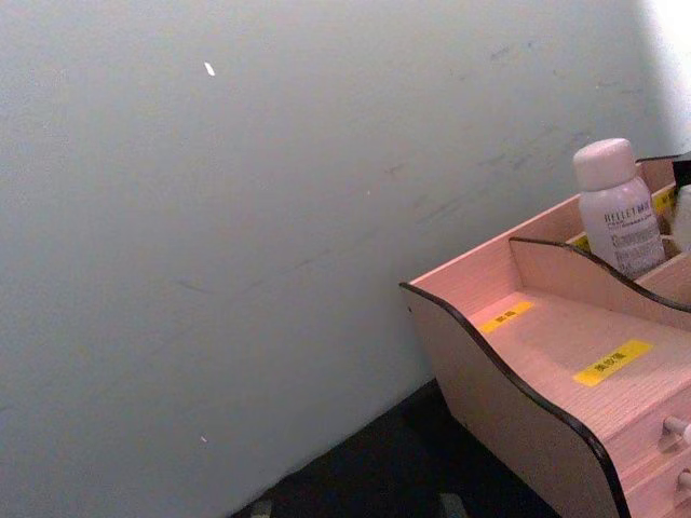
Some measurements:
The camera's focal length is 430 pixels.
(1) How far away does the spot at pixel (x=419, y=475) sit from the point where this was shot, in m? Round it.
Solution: 0.40 metres
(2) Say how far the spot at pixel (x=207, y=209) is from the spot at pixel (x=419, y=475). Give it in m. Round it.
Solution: 0.32 metres
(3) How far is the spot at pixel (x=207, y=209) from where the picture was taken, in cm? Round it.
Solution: 39 centimetres
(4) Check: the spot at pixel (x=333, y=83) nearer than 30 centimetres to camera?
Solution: no
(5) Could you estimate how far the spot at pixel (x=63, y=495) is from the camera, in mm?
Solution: 380 millimetres
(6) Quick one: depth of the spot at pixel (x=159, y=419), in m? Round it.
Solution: 0.40 metres
